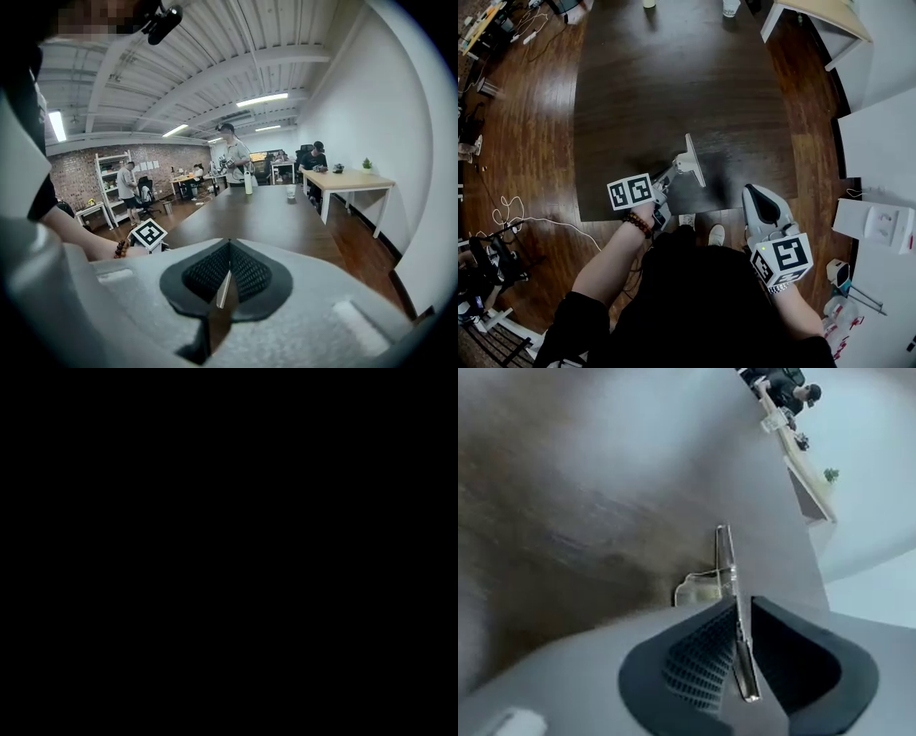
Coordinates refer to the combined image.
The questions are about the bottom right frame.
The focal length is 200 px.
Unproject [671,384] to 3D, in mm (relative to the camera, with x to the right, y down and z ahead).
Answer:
(-39, -254, 254)

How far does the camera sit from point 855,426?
1.424 metres

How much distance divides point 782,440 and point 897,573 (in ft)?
3.883

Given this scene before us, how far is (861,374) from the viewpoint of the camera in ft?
4.441

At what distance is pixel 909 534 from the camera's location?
0.950 meters

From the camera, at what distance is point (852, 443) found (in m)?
1.438

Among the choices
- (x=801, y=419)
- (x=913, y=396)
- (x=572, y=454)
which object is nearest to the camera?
(x=572, y=454)

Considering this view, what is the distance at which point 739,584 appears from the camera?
22.8 cm

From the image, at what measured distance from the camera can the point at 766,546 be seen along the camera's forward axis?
30.6 centimetres

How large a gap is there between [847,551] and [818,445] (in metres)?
1.351

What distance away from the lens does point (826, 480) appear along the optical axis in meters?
1.566

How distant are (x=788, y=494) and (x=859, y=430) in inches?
81.62

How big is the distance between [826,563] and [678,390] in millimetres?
1778

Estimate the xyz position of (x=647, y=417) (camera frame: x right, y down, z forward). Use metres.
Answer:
(-0.053, -0.148, 0.202)

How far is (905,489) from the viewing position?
3.230 feet

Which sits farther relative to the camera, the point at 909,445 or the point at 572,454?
the point at 909,445

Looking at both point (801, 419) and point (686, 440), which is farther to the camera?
point (801, 419)

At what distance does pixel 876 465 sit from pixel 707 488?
206.0 centimetres

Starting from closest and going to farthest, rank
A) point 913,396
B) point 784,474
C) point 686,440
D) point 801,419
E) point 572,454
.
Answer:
point 572,454
point 686,440
point 784,474
point 913,396
point 801,419

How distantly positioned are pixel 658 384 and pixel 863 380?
3.179m

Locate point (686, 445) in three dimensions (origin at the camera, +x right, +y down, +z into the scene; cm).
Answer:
(-0.6, -13.5, 24.0)

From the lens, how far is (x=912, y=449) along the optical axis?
0.916m

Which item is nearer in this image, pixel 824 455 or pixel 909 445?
pixel 909 445
